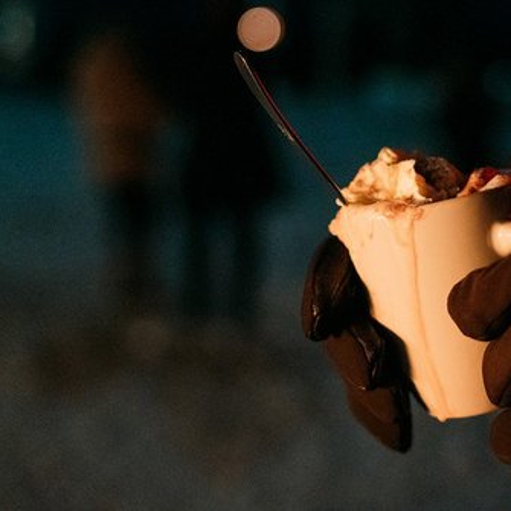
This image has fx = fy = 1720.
the white paper cup at <426, 281> distance from lens:
83 cm
pixel <374, 328> distance from lens:
88 cm
pixel <433, 286> distance from lens:
83 cm
pixel <507, 340> distance from lens:
75 cm
pixel <423, 343> distance from lens:
85 cm
